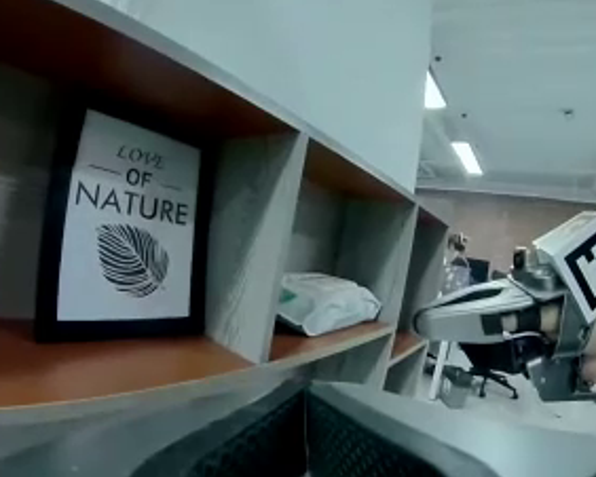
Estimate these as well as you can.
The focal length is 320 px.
Could you estimate how far the spot at pixel <444, 193> is from the camera? Reply in plain English.

About 5.22 meters from the camera.

Estimate the distance between the camera and the spot at pixel <520, 402>. Reply in plain English.

Its depth is about 2.47 meters.

Are the camera and the spot at pixel <455, 121> less than 2 meters apart?

No.

